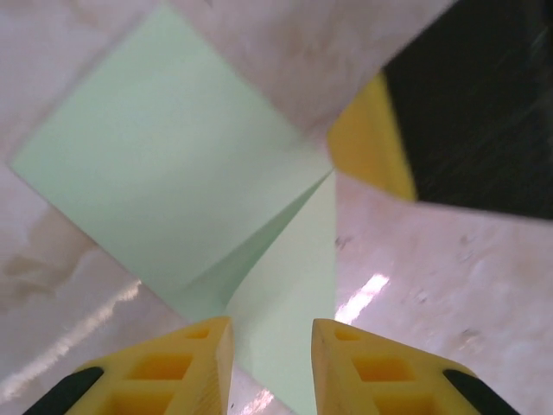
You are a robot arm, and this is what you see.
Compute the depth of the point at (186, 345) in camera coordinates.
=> 7.3 cm.
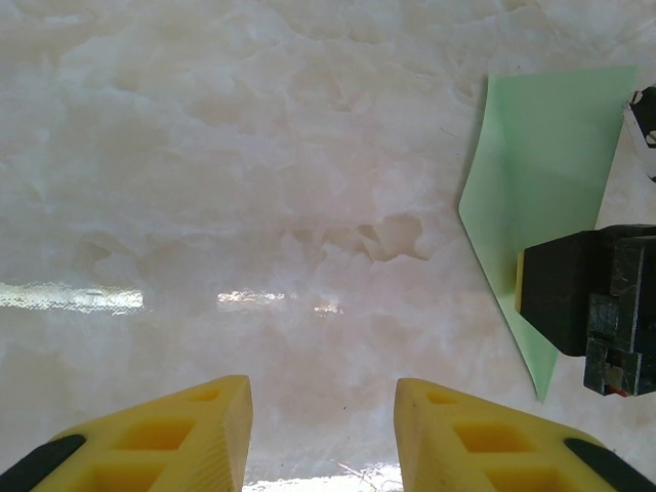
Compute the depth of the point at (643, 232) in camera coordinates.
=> 15.2 cm.
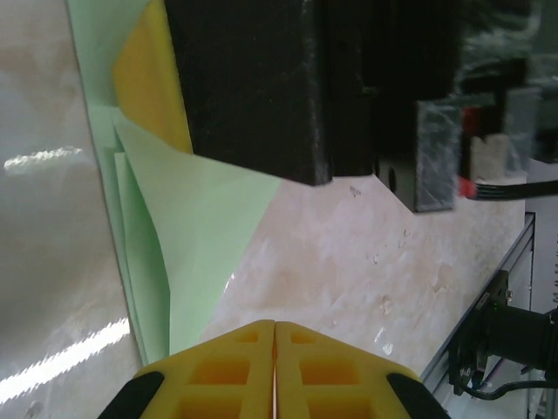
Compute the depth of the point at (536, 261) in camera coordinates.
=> 65.5 cm.
